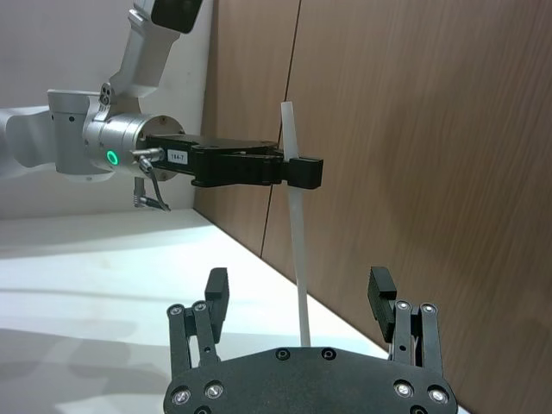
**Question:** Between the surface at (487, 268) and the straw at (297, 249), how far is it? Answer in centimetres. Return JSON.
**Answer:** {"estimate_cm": 28.3}

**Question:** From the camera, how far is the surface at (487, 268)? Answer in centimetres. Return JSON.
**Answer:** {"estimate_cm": 39.6}

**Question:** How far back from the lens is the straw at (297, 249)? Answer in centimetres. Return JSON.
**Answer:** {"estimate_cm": 24.0}

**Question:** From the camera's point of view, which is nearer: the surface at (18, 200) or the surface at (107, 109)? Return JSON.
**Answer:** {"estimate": "surface at (107, 109)"}

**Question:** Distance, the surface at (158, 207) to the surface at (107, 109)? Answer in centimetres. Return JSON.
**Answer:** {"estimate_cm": 9.5}

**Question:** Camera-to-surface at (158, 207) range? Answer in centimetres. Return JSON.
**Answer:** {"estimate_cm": 29.5}

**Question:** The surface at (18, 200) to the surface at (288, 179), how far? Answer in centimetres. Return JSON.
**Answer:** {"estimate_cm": 79.9}

